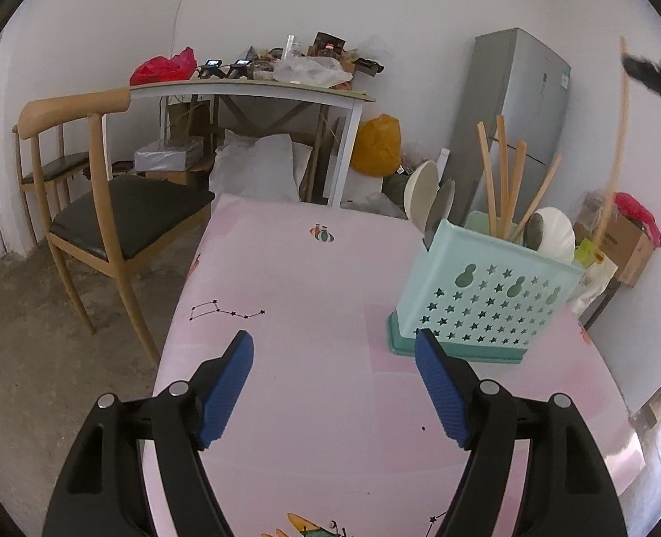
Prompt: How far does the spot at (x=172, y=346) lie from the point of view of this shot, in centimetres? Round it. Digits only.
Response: 22

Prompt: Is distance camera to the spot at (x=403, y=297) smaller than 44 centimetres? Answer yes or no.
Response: yes

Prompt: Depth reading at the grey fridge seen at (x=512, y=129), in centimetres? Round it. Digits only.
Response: 133

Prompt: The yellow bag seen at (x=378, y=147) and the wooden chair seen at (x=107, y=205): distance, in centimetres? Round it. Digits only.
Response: 154

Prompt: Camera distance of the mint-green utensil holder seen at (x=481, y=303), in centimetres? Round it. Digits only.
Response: 22

